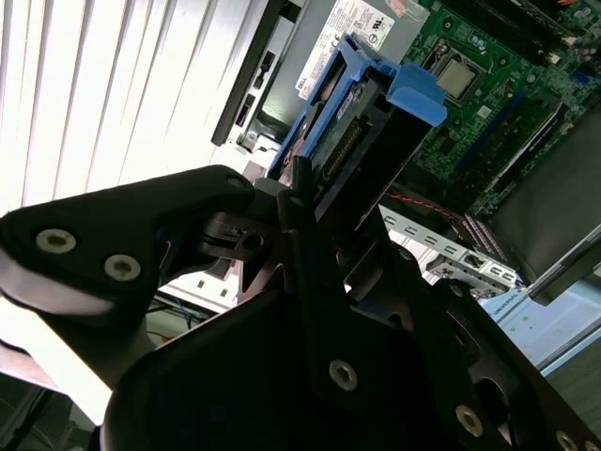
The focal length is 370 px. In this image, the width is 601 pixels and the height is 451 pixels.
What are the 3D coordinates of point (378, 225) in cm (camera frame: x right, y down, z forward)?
(2.9, 0.1, 13.8)

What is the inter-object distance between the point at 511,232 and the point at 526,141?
127 mm

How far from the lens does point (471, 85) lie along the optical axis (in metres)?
0.404

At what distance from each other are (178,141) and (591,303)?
0.641 metres

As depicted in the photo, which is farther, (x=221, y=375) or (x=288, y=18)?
(x=288, y=18)

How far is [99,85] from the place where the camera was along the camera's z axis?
0.440 m

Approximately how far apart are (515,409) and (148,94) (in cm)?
46.8

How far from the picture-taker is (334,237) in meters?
0.140

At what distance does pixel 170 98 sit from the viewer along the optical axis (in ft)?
1.458

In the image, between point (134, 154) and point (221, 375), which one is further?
point (134, 154)

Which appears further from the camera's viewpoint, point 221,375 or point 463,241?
point 463,241

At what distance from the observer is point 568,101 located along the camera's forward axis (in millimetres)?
412

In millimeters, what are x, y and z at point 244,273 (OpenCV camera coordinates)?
(-18, 17, 122)

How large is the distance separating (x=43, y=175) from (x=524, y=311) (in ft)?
2.373

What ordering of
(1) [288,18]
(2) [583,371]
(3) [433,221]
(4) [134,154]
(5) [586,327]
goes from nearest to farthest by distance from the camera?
(1) [288,18], (3) [433,221], (4) [134,154], (5) [586,327], (2) [583,371]

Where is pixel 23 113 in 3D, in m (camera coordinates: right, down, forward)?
(-0.346, -0.138, 0.461)

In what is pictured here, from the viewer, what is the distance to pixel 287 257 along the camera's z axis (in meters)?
0.093

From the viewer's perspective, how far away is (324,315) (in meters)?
0.077

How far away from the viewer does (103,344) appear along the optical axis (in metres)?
0.067

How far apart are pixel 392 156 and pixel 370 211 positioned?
23 millimetres

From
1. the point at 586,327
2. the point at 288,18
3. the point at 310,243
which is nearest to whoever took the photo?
the point at 310,243

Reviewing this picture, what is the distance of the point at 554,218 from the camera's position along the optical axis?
0.397m

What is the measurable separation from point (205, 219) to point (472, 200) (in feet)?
1.220
